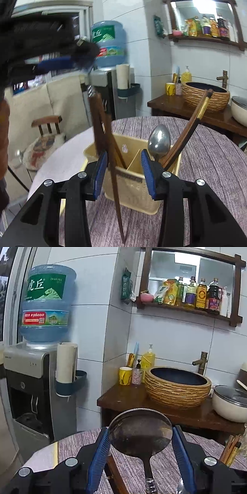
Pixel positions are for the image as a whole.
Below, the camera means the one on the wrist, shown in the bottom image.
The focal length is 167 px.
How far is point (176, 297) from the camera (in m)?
0.938
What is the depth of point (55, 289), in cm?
57.1
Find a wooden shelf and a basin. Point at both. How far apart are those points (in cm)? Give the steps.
Wooden shelf: pixel (193, 310), depth ≈ 94.3 cm
Basin: pixel (178, 385), depth ≈ 76.4 cm
Difference in the image plane ≈ 50.4 cm
Depth difference = 94.3 − 76.4 = 17.9 cm
Total distance = √(difference in the image plane² + depth difference²) = √(50.4² + 17.9²) = 53.5 cm
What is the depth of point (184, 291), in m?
0.927
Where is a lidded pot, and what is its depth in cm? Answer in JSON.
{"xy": [235, 403], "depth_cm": 70.2}
